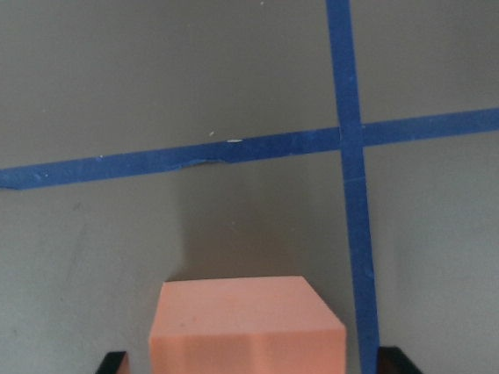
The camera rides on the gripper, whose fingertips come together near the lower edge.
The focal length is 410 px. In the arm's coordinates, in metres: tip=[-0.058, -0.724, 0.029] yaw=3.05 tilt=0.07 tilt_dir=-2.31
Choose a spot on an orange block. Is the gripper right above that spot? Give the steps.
Orange block: pixel (246, 348)
Going straight down, the gripper lands at: (250, 358)
Gap right in the image ≈ -0.005 m
Gap up in the image ≈ 0.018 m
Image right, in the arm's axes = (cos(yaw), sin(yaw)) = (cos(3.05), sin(3.05)) = (-0.996, 0.091)
Image up, in the arm's axes = (-sin(yaw), cos(yaw)) = (-0.091, -0.996)
Move = gap right · image right + gap up · image up = -0.005 · (-0.996, 0.091) + 0.018 · (-0.091, -0.996) = (0.003, -0.018) m
Target = tip + move = (-0.058, -0.724) + (0.003, -0.018) = (-0.055, -0.742) m
Length of the move = √(0.003² + (-0.018)²) = 0.018 m
Lined up (within 0.02 m)? 0.018 < 0.02, so yes
